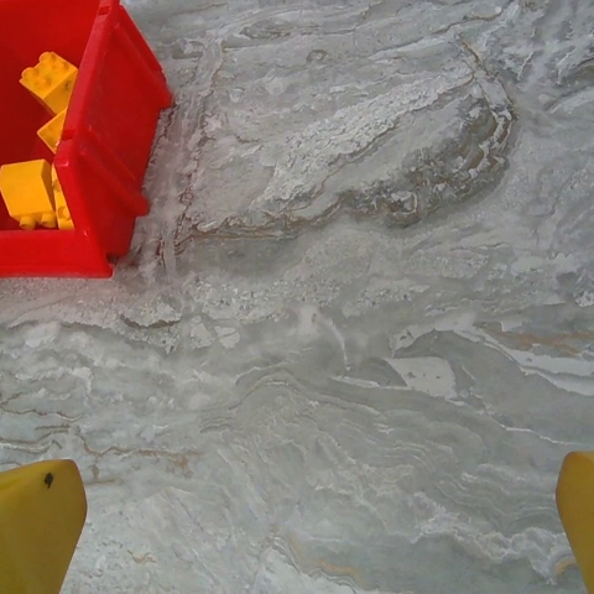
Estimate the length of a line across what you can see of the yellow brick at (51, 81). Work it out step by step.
True span: about 3.2 cm
Endpoints: (37, 97), (70, 63)
Apparent span = sqrt((70 - 37)^2 + (97 - 63)^2) = 47 px
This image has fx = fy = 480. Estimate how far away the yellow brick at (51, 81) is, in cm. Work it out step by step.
Depth = focal length * true span / apparent span = 480 * 3.2 / 47 = 32.7 cm
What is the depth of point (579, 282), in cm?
24.4
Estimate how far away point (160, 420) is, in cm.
26.4
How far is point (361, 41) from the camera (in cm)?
33.3
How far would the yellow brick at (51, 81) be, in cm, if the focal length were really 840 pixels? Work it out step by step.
Depth = focal length * true span / apparent span = 840 * 3.2 / 47 = 57.2 cm
